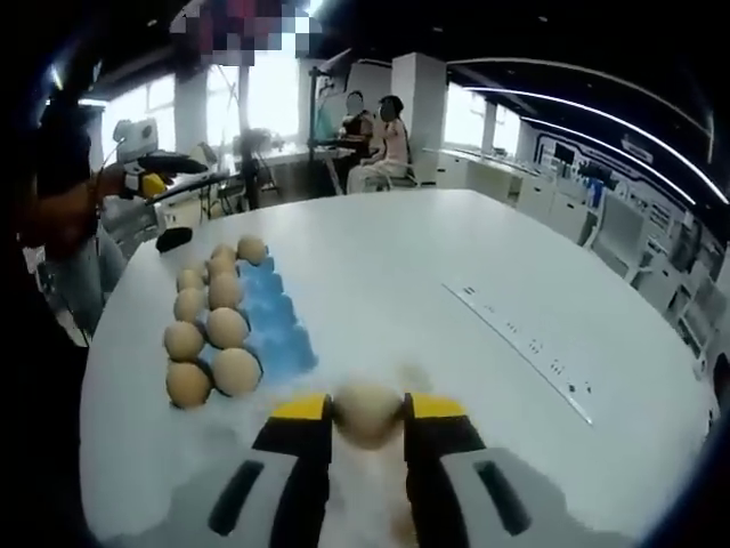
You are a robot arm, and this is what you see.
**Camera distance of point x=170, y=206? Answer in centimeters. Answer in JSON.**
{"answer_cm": 303.7}

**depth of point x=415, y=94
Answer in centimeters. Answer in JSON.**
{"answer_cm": 302.4}

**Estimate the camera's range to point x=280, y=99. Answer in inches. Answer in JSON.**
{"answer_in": 120.8}

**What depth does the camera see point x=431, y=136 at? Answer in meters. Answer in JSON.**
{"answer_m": 3.658}

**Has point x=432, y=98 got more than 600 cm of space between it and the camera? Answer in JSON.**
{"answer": false}

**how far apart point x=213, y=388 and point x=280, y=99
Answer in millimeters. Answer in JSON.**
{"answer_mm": 4578}

